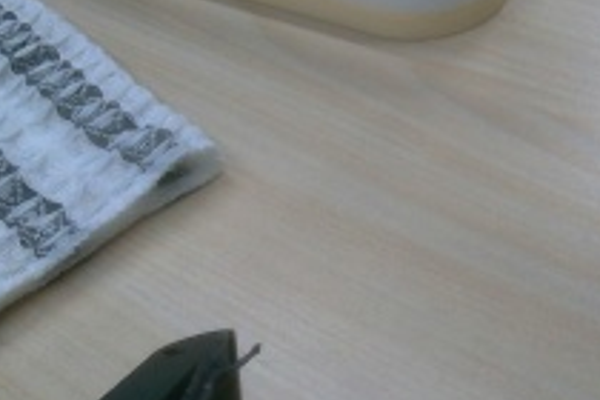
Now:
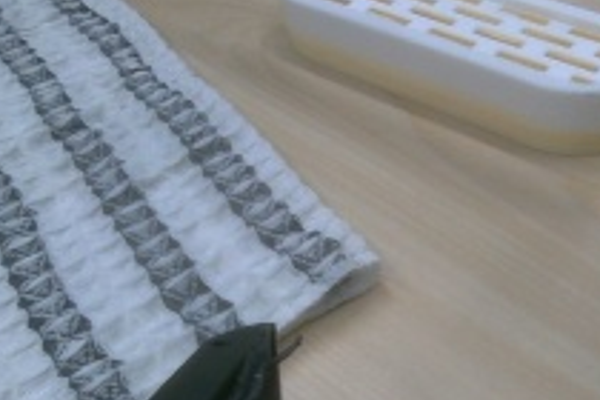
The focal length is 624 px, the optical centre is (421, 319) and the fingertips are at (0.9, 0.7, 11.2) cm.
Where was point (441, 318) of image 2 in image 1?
[286, 201]
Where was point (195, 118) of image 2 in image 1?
[18, 29]
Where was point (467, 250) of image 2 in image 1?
[312, 134]
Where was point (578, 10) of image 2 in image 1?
out of view
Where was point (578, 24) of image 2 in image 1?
out of view
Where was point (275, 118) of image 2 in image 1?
[109, 28]
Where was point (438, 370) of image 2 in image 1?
[281, 247]
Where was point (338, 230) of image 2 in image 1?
[174, 123]
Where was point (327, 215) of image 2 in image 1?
[163, 112]
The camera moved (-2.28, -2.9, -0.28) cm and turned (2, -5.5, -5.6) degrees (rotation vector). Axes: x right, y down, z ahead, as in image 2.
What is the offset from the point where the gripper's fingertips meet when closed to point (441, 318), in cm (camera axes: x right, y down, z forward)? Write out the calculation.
Same point in image 1: (286, 201)
Lens distortion: small
Corrected for the turn = (286, 201) rotated by (-2, 5.5, 5.6) degrees = (359, 216)
Disparity in y = 216 − 318 = -102 px
Pixels from centre = 216 − 319 = -103 px
Depth = (focal length × move down − pixels from centre × move ahead) / disparity = (624 × (-2.9) − (-103) × (-0.28)) / (-102) = (-1809.6 − 28.84) / (-102) = -1838.44 / (-102) = 18.0 cm
Right of the camera = (x − centre x) × depth / focal length = (441 − 421) × 18.0 / 624 = 0.6 cm
Down from the camera = (y − centre y) × depth / focal length = (318 − 319) × 18.0 / 624 = 0.0 cm
From the fingertips = (right, down, depth) − fingertips = (0.6, 0.0, 18.0) − (0.9, 0.7, 11.2) = (-0.3, -0.7, 6.8) cm
Would the fingertips close on that exact spot? no
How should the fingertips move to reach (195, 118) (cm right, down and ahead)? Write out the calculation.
Same point in image 1: (18, 29)
Lens distortion: small
Corrected for the turn = (18, 29) rotated by (-2, 5.5, 5.6) degrees = (130, 37)
Disparity in y = 37 − 118 = -81 px
Pixels from centre = 37 − 319 = -282 px
Depth = (focal length × move down − pixels from centre × move ahead) / disparity = (624 × (-2.9) − (-282) × (-0.28)) / (-81) = (-1809.6 − 78.96) / (-81) = -1888.56 / (-81) = 23.3 cm
Right of the camera = (x − centre x) × depth / focal length = (195 − 421) × 23.3 / 624 = -8.4 cm
Down from the camera = (y − centre y) × depth / focal length = (118 − 319) × 23.3 / 624 = -7.5 cm
From the fingertips = (right, down, depth) − fingertips = (-8.4, -7.5, 23.3) − (0.9, 0.7, 11.2) = (-9.3, -8.2, 12.1) cm
Would the fingertips close on that exact spot? no
